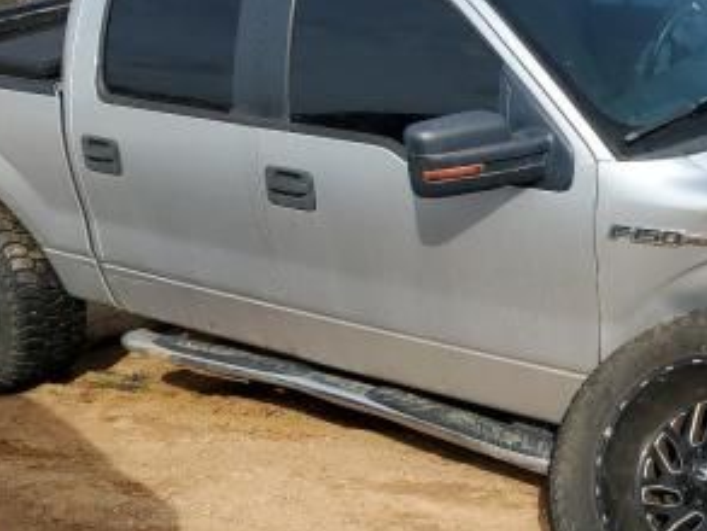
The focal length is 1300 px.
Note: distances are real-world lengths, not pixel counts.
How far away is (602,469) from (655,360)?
0.33 meters

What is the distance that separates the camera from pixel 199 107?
14.9 ft

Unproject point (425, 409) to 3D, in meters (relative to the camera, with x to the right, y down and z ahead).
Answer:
(0.23, 0.46, 4.15)

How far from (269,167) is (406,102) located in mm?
571

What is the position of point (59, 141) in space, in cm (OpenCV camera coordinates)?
(-109, -47, 507)

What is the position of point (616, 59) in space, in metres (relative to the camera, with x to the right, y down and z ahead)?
(0.76, -0.60, 3.72)

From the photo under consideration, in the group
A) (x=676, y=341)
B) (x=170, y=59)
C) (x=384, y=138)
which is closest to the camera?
(x=676, y=341)

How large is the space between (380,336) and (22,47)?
2.33m

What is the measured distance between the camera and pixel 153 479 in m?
4.77

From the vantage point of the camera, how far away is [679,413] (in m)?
3.33

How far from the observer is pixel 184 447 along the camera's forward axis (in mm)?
5048

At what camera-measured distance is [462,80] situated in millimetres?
3810

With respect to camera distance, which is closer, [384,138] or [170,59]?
[384,138]

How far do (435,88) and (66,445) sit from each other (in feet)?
7.41

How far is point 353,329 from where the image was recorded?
424 centimetres

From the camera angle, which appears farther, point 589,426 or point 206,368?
point 206,368

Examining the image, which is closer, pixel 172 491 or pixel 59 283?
pixel 172 491

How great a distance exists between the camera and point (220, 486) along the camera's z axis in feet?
15.2

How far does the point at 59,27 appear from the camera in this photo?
609 centimetres

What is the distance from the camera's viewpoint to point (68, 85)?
500 cm

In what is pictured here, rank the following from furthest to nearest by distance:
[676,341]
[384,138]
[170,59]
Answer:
[170,59], [384,138], [676,341]

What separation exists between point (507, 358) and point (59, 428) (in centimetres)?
231

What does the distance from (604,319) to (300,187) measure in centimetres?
113
